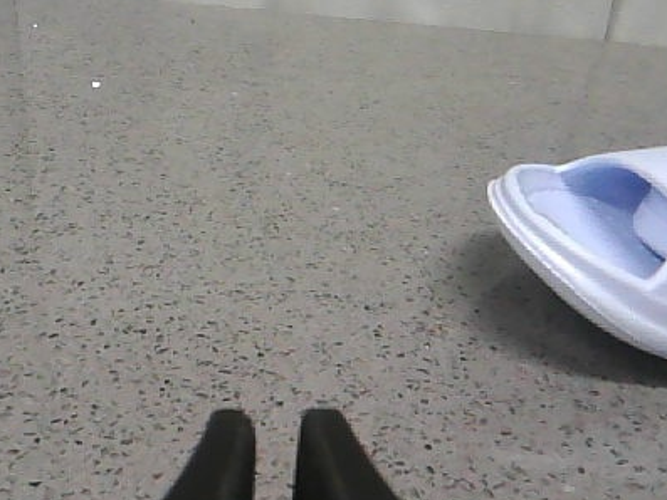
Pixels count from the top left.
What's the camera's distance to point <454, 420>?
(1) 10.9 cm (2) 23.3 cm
(2)

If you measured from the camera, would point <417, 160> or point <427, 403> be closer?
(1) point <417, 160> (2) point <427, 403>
(2)

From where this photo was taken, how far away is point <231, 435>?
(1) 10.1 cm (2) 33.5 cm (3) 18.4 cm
(1)

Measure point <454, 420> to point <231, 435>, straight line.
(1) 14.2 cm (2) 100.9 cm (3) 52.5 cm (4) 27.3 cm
(1)

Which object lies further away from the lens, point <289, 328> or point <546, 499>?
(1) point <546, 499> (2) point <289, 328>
(2)

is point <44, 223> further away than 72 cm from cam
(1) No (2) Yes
(1)

